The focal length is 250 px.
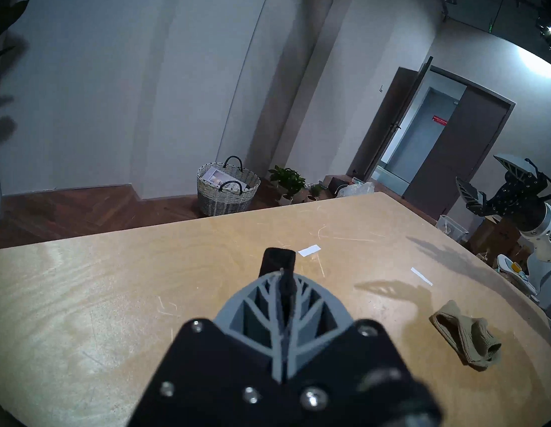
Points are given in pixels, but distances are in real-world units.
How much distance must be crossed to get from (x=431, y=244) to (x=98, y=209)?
5.076 feet

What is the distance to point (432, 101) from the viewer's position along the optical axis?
4.435 metres

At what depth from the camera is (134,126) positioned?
1.401 m

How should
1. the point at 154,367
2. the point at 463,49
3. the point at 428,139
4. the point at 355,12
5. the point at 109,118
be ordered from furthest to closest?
1. the point at 428,139
2. the point at 463,49
3. the point at 355,12
4. the point at 109,118
5. the point at 154,367

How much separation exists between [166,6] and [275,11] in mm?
817

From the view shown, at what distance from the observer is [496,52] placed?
2637mm

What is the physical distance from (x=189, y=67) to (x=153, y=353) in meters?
1.463

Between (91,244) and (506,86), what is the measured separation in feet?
15.121

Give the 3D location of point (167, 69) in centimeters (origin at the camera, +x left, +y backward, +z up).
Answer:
(56.9, -118.6, 74.7)

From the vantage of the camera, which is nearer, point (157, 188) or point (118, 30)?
point (118, 30)

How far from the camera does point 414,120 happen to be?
15.501 ft

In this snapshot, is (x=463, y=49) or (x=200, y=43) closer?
(x=200, y=43)

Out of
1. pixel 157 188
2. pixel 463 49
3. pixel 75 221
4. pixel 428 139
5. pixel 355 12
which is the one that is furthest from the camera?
pixel 428 139

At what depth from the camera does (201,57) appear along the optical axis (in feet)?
4.148

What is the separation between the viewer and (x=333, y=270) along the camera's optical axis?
320mm

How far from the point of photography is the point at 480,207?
15.71 inches

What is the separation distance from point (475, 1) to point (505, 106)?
74.32 inches

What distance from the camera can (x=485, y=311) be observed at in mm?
365

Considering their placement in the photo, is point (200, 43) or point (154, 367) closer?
point (154, 367)

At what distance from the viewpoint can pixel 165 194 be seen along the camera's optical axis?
1.638 m

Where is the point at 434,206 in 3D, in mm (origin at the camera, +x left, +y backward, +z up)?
(-2551, -3650, 108)

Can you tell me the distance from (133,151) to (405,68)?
3.634m

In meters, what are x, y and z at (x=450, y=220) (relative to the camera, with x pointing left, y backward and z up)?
(-2.630, -3.354, -0.105)
